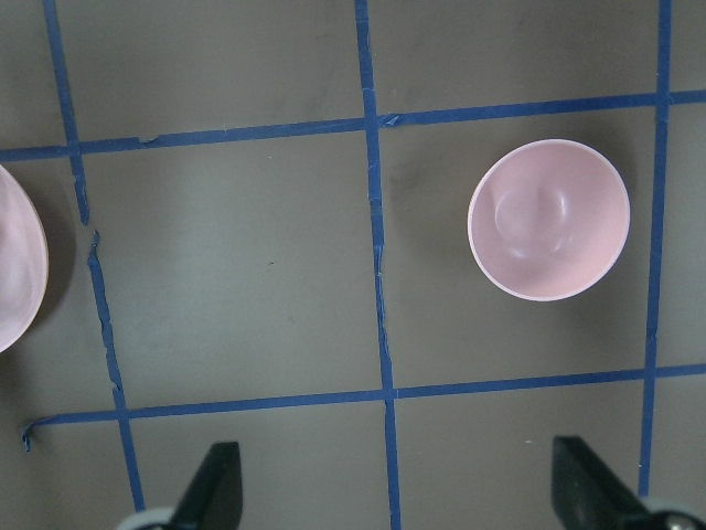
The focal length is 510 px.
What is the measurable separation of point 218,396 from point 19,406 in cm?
18.2

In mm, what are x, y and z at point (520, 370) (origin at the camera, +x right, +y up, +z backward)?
(149, -93, -459)

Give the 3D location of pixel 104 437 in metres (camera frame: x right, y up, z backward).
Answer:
(-0.230, -0.158, -0.470)

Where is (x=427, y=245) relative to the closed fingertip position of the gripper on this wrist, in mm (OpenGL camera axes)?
(50, 76, -275)

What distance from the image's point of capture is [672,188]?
1.399 ft

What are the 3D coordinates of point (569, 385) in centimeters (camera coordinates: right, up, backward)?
(19.5, -10.8, -46.3)

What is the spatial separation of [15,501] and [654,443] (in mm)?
605

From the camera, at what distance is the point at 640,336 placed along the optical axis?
453 mm

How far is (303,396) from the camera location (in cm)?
46.3

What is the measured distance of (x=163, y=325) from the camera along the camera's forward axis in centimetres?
44.8

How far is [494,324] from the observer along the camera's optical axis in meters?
0.451

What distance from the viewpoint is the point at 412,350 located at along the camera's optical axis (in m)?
0.455

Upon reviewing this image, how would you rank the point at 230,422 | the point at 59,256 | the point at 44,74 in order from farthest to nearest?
the point at 230,422, the point at 59,256, the point at 44,74

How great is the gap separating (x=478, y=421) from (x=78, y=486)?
379mm

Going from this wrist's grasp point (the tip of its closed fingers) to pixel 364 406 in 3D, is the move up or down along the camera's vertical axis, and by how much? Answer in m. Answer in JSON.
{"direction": "down", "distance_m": 0.070}

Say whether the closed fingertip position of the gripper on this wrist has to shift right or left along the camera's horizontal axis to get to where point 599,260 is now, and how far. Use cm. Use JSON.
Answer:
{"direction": "right", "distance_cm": 17.6}

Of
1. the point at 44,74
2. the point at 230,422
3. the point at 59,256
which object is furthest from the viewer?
the point at 230,422

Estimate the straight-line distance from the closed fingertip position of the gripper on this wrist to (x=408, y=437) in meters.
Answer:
0.330

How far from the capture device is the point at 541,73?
0.406 meters

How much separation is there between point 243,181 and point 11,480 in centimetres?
36.2

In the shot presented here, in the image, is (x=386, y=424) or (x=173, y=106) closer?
(x=173, y=106)

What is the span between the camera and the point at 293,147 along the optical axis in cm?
41.7

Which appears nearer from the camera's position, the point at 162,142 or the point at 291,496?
the point at 162,142

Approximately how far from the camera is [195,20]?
1.298 ft

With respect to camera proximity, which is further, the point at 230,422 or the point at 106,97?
the point at 230,422

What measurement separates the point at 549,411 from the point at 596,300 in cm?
10.9

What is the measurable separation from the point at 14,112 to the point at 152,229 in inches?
5.53
